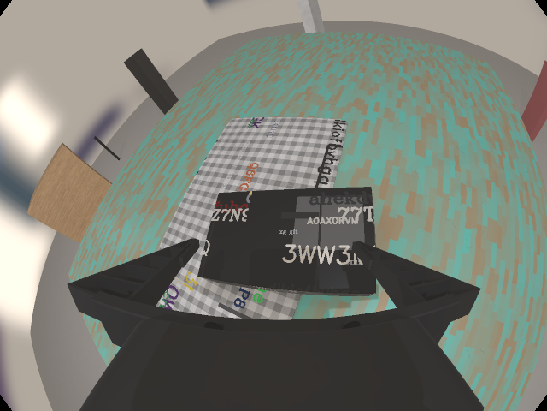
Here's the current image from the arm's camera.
Input: Where along the depth axis is the box at pixel (291, 241), counting from the camera (centimetres)? Digits only.
Output: 17.5
Input: Okay, the point at (389, 217) versus the point at (405, 61): which one's closer to the camera?
Output: point at (389, 217)
Input: Depth reading at the point at (133, 180) (centimetres)? Digits only.
Output: 39.2
Input: For this photo, is the point at (315, 103) or the point at (415, 251) closer to the camera?
Output: point at (415, 251)
Input: Distance, the box at pixel (291, 241) to the point at (389, 217) (centimetres)? Digits only.
Output: 11.3
Input: Are the camera and the point at (290, 80) separated by more than 70 cm?
Output: no
Input: Less than 76 cm between the lens and the point at (139, 192)?
Output: yes
Input: distance from the point at (290, 80) to the point at (133, 180) (centimetres)? Digits only.
Output: 41.0
